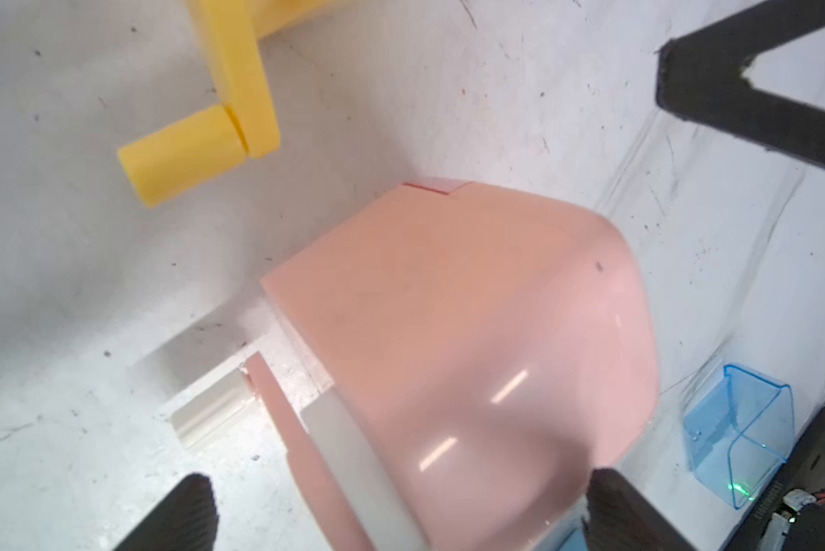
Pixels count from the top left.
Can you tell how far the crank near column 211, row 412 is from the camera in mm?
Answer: Close to 133 mm.
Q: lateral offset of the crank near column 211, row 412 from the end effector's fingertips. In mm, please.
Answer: It comes to 45 mm to the left.
